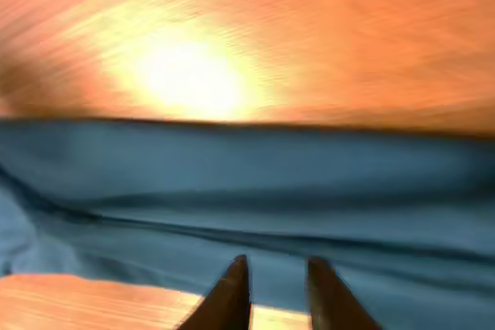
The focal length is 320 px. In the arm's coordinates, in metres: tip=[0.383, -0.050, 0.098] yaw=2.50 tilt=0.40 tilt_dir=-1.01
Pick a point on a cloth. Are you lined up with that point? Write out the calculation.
Cloth: at (451, 222)
Where the gripper would land: (352, 163)
Gap right in the picture ~ 0.059 m
Gap up in the picture ~ -0.029 m
Picture right, in the arm's axes = (cos(yaw), sin(yaw)) = (cos(2.50), sin(2.50)) = (-0.801, 0.598)
Picture up, in the arm's axes = (-sin(yaw), cos(yaw)) = (-0.598, -0.801)
Move = gap right * picture right + gap up * picture up = 0.059 * (-0.801, 0.598) + (-0.029) * (-0.598, -0.801) = (-0.030, 0.059) m
Goal = tip + move = (0.383, -0.050) + (-0.030, 0.059) = (0.353, 0.009) m
Length of the move = sqrt((-0.030)**2 + 0.059**2) = 0.066 m
Lined up (within 0.02 m)? 0.066 >= 0.02, so no
